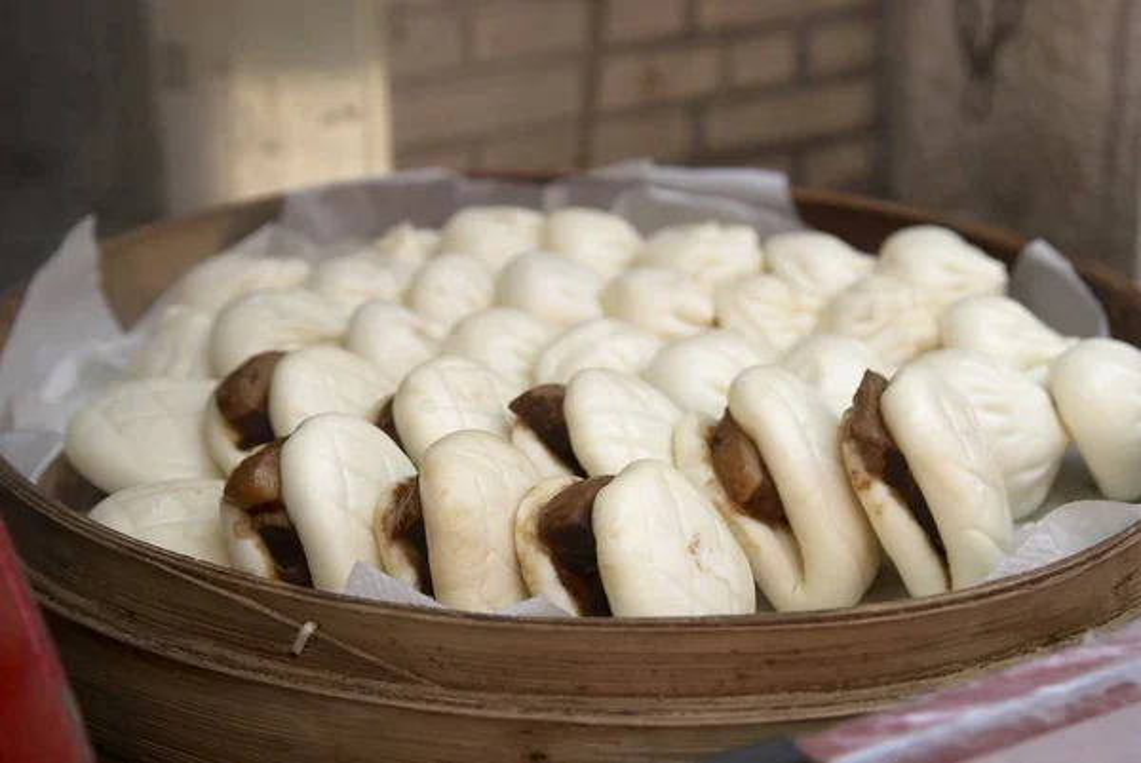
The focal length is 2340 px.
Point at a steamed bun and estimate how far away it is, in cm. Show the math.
Pixel: (1008, 423)
Edges: (961, 351), (1048, 491)
Apparent size = √((1048 − 961)² + (491 − 351)²) = 165 px
Physical size ≈ 6.8 cm
Distance from the camera = focal length × physical size ÷ apparent size = 2340 × 6.8 ÷ 165 = 96.4 cm
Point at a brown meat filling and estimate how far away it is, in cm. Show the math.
Pixel: (887, 455)
Edges: (856, 391), (944, 558)
Apparent size = √((944 − 856)² + (558 − 391)²) = 189 px
Physical size ≈ 7.1 cm
Distance from the camera = focal length × physical size ÷ apparent size = 2340 × 7.1 ÷ 189 = 87.9 cm
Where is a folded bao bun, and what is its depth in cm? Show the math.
Pixel: (782, 491)
Edges: (731, 389), (843, 606)
Apparent size = √((843 − 731)² + (606 − 389)²) = 244 px
Physical size ≈ 9.3 cm
Distance from the camera = focal length × physical size ÷ apparent size = 2340 × 9.3 ÷ 244 = 89.2 cm
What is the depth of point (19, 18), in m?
1.361
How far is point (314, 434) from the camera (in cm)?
88.0
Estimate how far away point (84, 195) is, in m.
1.421
